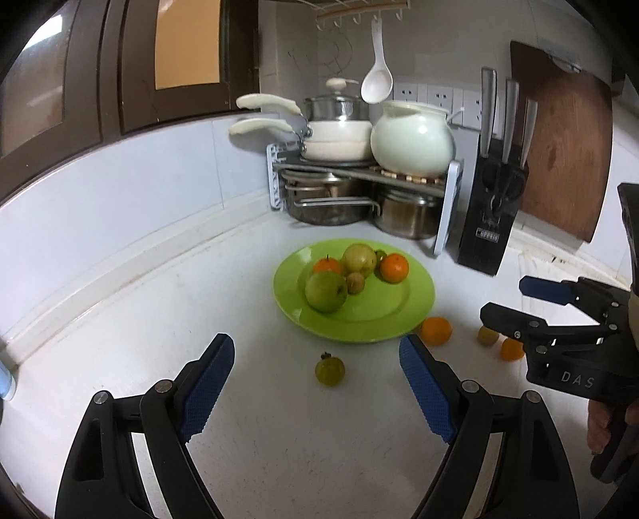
Would you say the loose green fruit at <330, 370> sits under 10 cm away from the camera?
(A) Yes
(B) No
-> B
Pixel <314, 406> is how far from the camera?
(A) 44.2 cm
(B) 20.3 cm
-> B
Which lies at a shorter distance from the camera: pixel <323, 422> or pixel <392, 73>?
(A) pixel <392, 73>
(B) pixel <323, 422>
-> B
Looking at this photo, what's the depth of pixel <292, 442>?
(A) 5.8 cm
(B) 17.2 cm
(C) 10.0 cm
-> B
distance camera pixel <288, 165>
(A) 117.7 cm
(B) 31.2 cm
(C) 48.6 cm
(D) 75.6 cm
-> C
the camera and pixel <310, 167> more than 69 cm apart?
(A) No
(B) Yes
-> A
